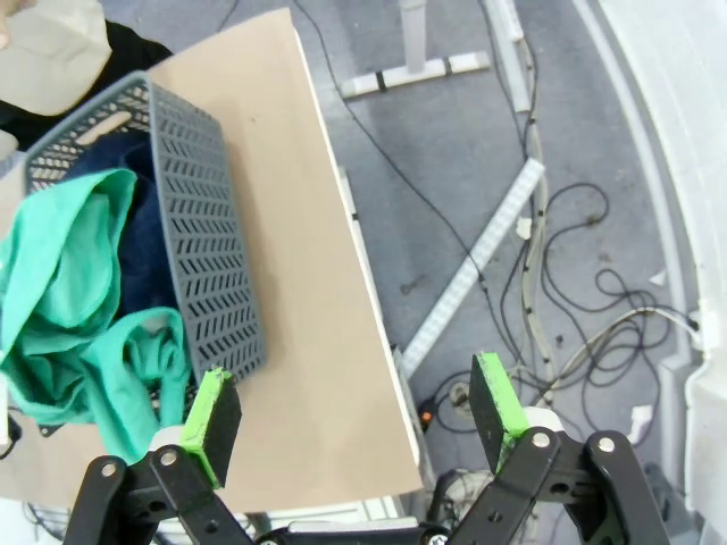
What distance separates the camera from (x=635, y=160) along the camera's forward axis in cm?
115.0

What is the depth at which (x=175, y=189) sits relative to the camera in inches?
12.29

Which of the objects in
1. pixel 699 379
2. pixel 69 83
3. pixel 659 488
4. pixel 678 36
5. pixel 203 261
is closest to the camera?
pixel 203 261

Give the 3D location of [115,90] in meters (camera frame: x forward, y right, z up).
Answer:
(0.315, -0.237, 0.182)

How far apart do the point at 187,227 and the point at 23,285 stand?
15.1cm

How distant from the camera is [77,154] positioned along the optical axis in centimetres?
38.8

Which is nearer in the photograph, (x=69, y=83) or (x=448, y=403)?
(x=69, y=83)

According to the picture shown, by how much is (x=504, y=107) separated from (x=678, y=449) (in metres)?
1.377

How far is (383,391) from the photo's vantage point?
1.390 ft

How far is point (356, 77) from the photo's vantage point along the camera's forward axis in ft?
4.205

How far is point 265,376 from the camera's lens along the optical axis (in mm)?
444

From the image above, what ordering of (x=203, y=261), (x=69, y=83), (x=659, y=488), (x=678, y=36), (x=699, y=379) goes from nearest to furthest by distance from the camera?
(x=203, y=261)
(x=69, y=83)
(x=678, y=36)
(x=699, y=379)
(x=659, y=488)

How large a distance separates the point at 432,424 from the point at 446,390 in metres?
0.128

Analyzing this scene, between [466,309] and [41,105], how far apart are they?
1233 millimetres

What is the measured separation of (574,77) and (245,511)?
58.94 inches

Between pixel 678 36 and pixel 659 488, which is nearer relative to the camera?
pixel 678 36

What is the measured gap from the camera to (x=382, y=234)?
1.298m

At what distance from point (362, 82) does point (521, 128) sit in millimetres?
542

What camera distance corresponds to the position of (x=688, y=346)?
3.659 feet

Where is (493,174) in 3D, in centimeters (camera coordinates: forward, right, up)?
(123.6, 40.8, 33.7)

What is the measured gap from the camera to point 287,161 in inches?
16.85

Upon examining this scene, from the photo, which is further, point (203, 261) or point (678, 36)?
point (678, 36)

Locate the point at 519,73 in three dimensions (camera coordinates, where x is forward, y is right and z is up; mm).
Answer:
(1199, 521, 695)
